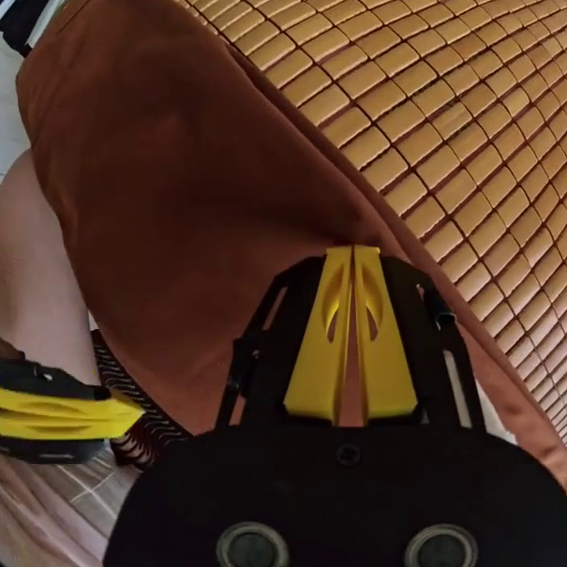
Prompt: Let me check the distance from the point at (510, 128) to the point at (195, 260).
(1) 29.7 centimeters
(2) 58.4 centimeters
Response: 1

Prompt: I want to know how far the point at (195, 260) is from the camera.
(1) 7.5 centimeters
(2) 19.5 centimeters
(3) 12.1 centimeters
(4) 4.7 centimeters
Response: 2

Prompt: Where along the depth axis is the point at (510, 128), counting from the camera?
(1) 9.1 centimeters
(2) 14.9 centimeters
(3) 24.4 centimeters
Response: 2

Prompt: Estimate depth: the point at (498, 276).
(1) 37.0 centimeters
(2) 17.9 centimeters
(3) 12.4 centimeters
(4) 25.7 centimeters
Response: 2

Prompt: Guess how far the point at (371, 172) is from the lens.
(1) 8.4 centimeters
(2) 18.1 centimeters
(3) 38.9 centimeters
(4) 83.6 centimeters
Response: 2

Prompt: Checking: how far is the point at (149, 231) from my camera right now?
(1) 19.8 centimeters
(2) 9.8 centimeters
Response: 1

